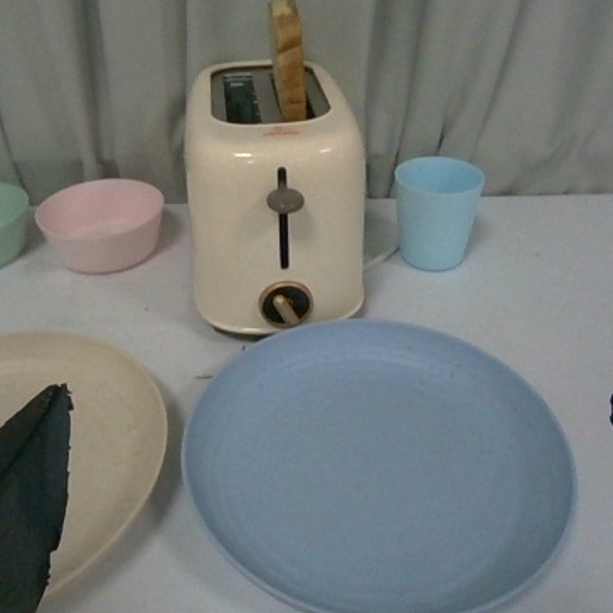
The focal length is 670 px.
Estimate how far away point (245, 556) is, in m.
0.354
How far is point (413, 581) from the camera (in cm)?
34.6
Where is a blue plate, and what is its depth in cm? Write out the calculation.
Position in the image: (379, 485)
Endpoints: (208, 387), (550, 558)
Apparent size = sqrt((550 - 208)^2 + (558 - 387)^2) = 382 px
Physical size ≈ 21.8 cm
Distance from the camera = focal length * physical size / apparent size = 670 * 21.8 / 382 = 38.2 cm
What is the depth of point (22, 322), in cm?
56.0
